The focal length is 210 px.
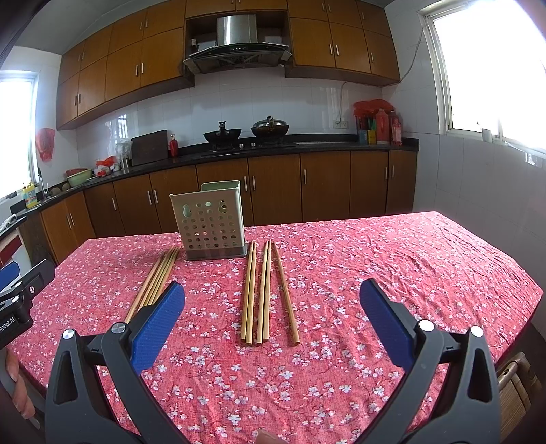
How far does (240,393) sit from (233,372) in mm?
28

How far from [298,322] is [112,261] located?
1.505ft

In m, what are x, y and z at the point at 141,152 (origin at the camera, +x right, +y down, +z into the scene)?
(-1.298, -0.685, 1.713)

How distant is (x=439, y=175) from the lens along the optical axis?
134.4 centimetres

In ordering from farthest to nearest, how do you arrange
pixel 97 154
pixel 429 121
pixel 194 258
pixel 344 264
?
pixel 97 154 > pixel 429 121 > pixel 194 258 > pixel 344 264

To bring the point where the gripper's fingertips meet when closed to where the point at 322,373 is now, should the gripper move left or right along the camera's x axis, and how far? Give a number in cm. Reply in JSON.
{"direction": "right", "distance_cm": 5.3}

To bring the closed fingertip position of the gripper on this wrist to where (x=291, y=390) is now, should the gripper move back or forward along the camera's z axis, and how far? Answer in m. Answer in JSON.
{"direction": "forward", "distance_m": 0.035}

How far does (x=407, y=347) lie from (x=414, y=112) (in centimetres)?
217.3

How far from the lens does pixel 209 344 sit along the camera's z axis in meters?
0.224

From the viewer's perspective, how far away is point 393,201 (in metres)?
1.701

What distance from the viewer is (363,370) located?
6.84 inches

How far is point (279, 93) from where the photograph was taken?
5.791 feet

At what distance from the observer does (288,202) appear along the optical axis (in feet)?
5.230

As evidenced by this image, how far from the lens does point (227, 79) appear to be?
1650 mm

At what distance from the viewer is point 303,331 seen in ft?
0.789

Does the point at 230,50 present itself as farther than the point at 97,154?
No

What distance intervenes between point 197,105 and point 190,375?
6.898ft

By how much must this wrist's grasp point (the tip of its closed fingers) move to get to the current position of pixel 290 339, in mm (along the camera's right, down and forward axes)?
(21, 107, 101)

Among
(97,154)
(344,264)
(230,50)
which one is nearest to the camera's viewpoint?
(344,264)

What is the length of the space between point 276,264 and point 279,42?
2.200 meters

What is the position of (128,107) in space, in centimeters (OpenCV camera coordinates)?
(-151.7, -121.0, 158.3)

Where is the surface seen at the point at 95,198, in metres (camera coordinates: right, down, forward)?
(-1.533, -0.201, 1.340)

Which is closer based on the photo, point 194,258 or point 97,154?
point 194,258

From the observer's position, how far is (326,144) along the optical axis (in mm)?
1607

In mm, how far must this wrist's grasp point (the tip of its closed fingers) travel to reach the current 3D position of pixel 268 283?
211

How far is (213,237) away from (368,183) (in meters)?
1.558

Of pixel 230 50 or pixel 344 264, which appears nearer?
pixel 344 264
